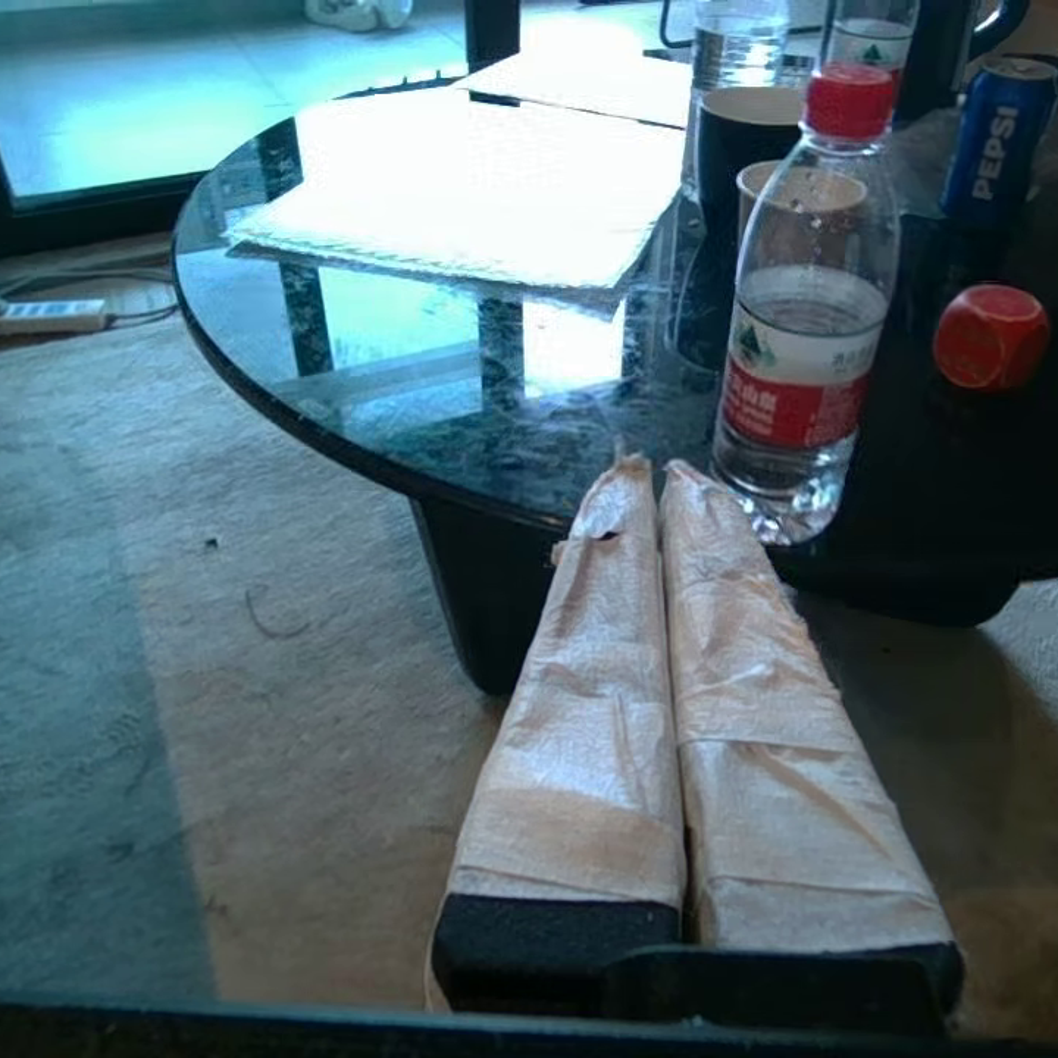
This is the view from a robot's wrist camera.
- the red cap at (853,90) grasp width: 32 mm
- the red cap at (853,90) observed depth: 341 mm
